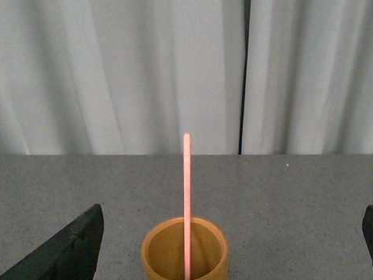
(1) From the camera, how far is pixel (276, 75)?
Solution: 58.0 cm
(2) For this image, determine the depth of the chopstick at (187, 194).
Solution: 31.3 cm
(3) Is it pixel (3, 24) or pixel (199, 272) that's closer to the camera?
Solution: Pixel (199, 272)
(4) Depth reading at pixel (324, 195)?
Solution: 53.7 cm
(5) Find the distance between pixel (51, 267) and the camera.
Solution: 7.3 cm
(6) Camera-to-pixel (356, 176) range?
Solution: 58.1 cm
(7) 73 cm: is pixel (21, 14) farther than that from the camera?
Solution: Nope
